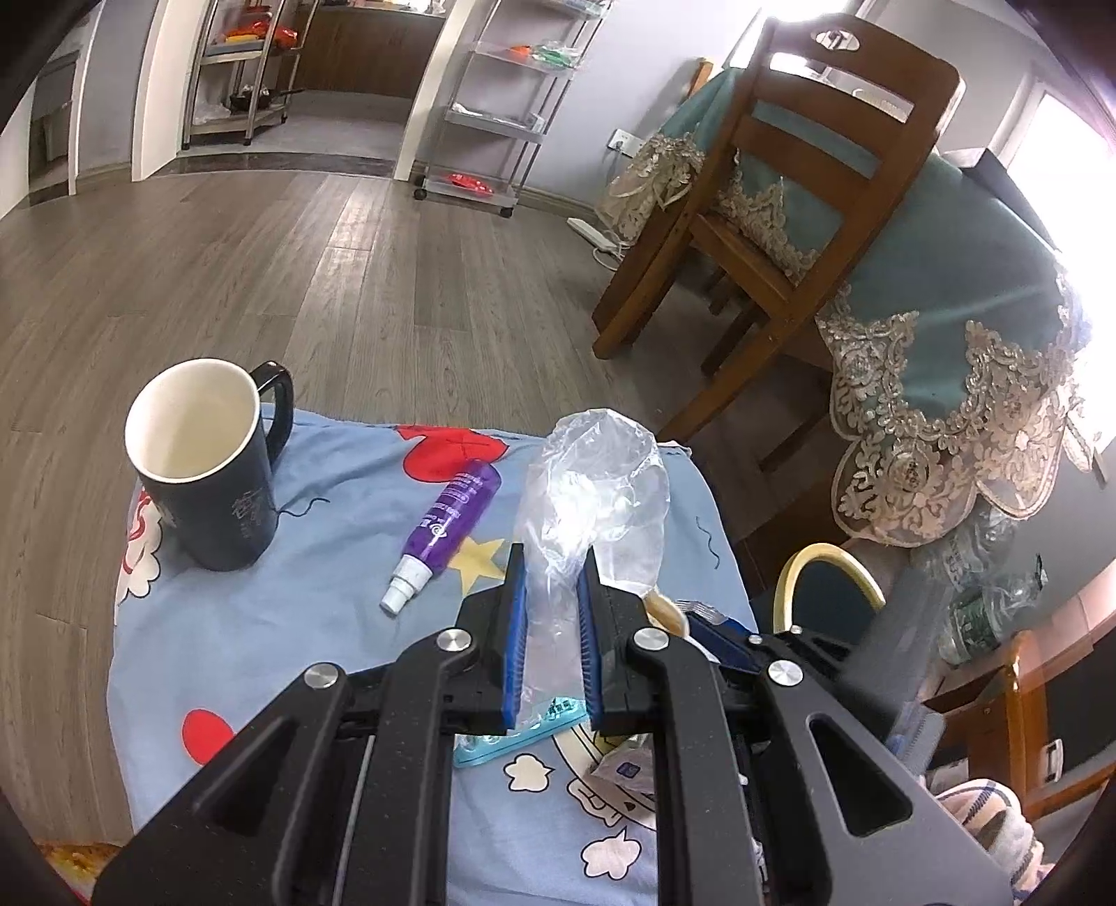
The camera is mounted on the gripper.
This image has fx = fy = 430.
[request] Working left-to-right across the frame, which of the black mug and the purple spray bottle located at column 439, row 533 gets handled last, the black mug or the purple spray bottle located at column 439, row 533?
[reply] the purple spray bottle
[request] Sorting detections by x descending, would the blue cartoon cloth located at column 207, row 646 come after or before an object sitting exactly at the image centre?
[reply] after
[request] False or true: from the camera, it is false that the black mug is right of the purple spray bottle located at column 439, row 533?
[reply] true
